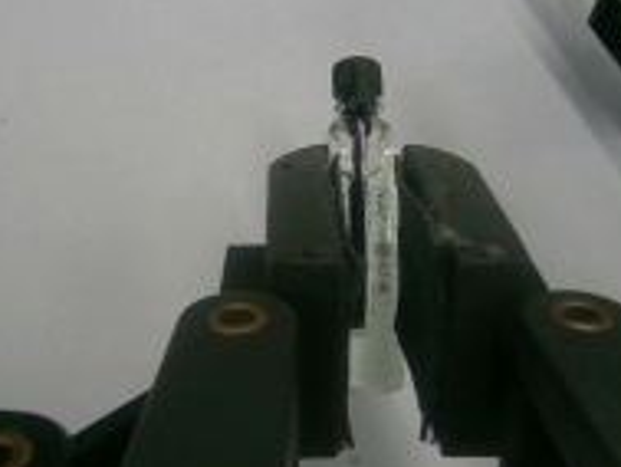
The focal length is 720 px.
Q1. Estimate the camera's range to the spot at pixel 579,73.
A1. Approximately 15.8 centimetres.

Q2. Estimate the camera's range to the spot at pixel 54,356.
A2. Approximately 13.7 centimetres.

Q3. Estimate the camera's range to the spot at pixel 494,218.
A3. Approximately 8.6 centimetres.

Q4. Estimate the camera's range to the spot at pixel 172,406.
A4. Approximately 6.2 centimetres.

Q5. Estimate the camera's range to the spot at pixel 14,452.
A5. Approximately 6.2 centimetres.

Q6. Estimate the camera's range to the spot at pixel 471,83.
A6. Approximately 15.8 centimetres.

